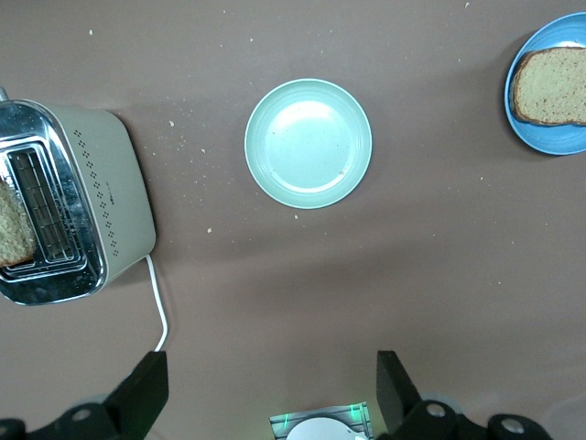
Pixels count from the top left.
1. sideways and vertical correction to aim the gripper at the toaster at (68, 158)? (Unit: cm) Reply in plain English.
25.7 centimeters left and 11.7 centimeters up to line up with the toaster.
2. How much does the wrist need to advance for the fingertips to be even with the toaster? (Unit: cm) Tell me briefly.
Looks like 25.8 centimeters.
